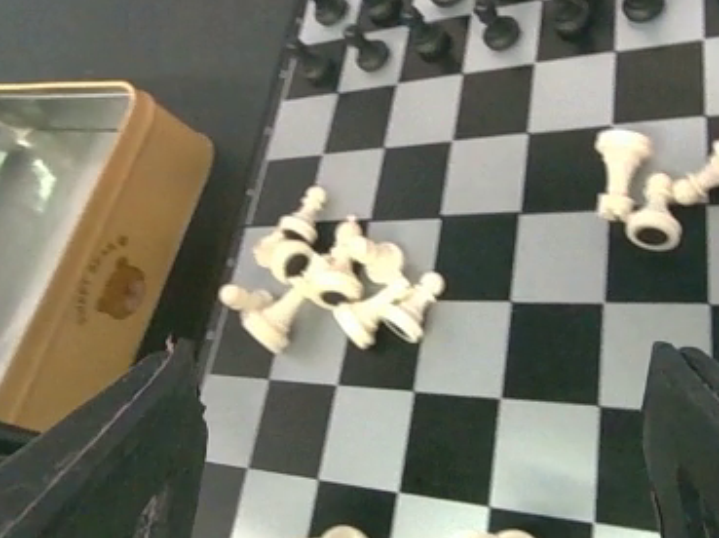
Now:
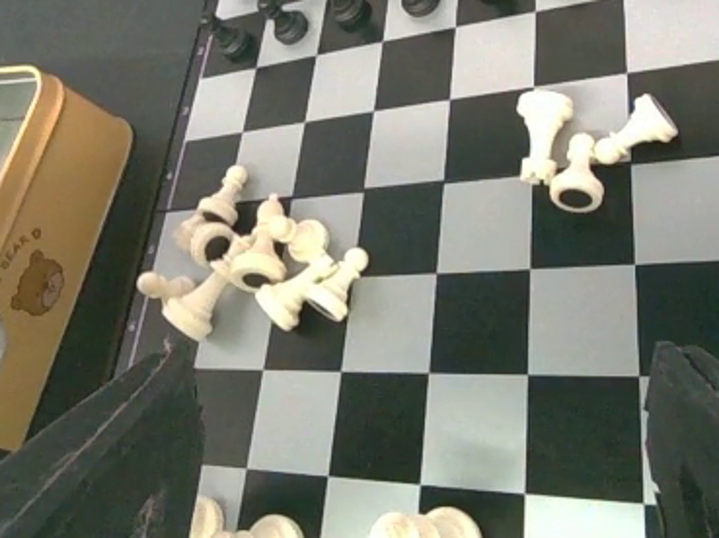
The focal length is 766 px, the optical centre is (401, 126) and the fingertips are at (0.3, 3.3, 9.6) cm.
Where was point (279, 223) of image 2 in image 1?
[358, 244]
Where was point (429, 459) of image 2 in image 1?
[498, 482]
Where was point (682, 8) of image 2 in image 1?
out of view
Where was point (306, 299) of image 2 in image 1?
[383, 319]
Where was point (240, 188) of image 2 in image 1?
[320, 208]
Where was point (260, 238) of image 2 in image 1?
[338, 258]
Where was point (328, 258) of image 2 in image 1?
[404, 280]
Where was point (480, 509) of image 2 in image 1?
[548, 535]
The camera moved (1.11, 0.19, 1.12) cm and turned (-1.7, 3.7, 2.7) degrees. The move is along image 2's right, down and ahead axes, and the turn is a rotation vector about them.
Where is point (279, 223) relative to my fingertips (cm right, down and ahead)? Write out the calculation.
Same point in image 1: (358, 244)
Lens distortion: small
With the camera's turn undone = (358, 244) rotated by (1.7, -3.7, -2.7) degrees = (314, 224)
Shift in x = 314 − 279 = 35 px
Pixels from centre = 314 − 401 = -87 px
Depth = (focal length × move right − pixels from centre × move ahead) ÷ shift = (766 × 1.11 − (-87) × 1.12) ÷ 35 = (850.26 − (-97.44)) ÷ 35 = 947.7 ÷ 35 = 27.1 cm
Right of the camera = (x − centre x) × depth ÷ focal length = (279 − 401) × 27.1 ÷ 766 = -4.3 cm
Down from the camera = (y − centre y) × depth ÷ focal length = (223 − 126) × 27.1 ÷ 766 = 3.4 cm
From the fingertips = (right, down, depth) − fingertips = (-4.3, 3.4, 27.1) − (0.3, 3.3, 9.6) = (-4.6, 0.1, 17.5) cm
Between the fingers? no
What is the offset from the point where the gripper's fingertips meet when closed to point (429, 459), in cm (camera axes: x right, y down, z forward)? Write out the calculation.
Same point in image 1: (498, 482)
Lens distortion: small
With the camera's turn undone = (498, 482) rotated by (1.7, -3.7, -2.7) degrees = (463, 449)
Shift in x = 463 − 429 = 34 px
Pixels from centre = 463 − 401 = 62 px
Depth = (focal length × move right − pixels from centre × move ahead) ÷ shift = (766 × 1.11 − 62 × 1.12) ÷ 34 = (850.26 − 69.44) ÷ 34 = 780.82 ÷ 34 = 23.0 cm
Right of the camera = (x − centre x) × depth ÷ focal length = (429 − 401) × 23.0 ÷ 766 = 0.8 cm
Down from the camera = (y − centre y) × depth ÷ focal length = (459 − 126) × 23.0 ÷ 766 = 10.0 cm
From the fingertips = (right, down, depth) − fingertips = (0.8, 10.0, 23.0) − (0.3, 3.3, 9.6) = (0.5, 6.7, 13.4) cm
Between the fingers? no
